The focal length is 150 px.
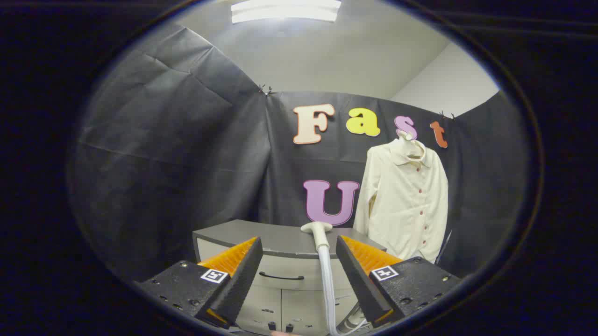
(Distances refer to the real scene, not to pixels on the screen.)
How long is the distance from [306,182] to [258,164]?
0.297m

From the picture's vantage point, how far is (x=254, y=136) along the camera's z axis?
0.824 m

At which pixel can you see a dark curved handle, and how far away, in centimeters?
(281, 276), 28.4 centimeters

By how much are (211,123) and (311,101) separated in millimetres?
751

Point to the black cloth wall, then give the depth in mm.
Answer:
(187, 153), 449 mm

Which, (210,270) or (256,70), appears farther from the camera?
(256,70)

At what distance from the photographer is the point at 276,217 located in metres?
0.819

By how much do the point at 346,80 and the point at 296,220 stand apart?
2.560 metres

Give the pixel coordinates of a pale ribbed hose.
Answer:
(327, 284)

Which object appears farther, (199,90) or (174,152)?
(199,90)

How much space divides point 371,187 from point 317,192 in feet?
1.319

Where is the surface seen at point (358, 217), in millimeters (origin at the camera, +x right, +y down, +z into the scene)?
(215, 193, 543)

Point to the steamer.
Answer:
[319,234]

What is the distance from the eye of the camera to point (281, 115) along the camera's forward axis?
977 millimetres

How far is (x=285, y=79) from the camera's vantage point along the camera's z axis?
6.570 feet

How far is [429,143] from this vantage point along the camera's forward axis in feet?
2.944

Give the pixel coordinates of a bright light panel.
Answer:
(286, 10)

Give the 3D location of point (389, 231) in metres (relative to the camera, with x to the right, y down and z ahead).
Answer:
(0.299, 0.225, 0.430)

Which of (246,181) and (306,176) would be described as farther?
(306,176)

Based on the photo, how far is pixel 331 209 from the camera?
836mm

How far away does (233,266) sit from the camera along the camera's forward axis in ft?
0.294

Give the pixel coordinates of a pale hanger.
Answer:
[407,136]

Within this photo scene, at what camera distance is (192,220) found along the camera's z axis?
1.496ft
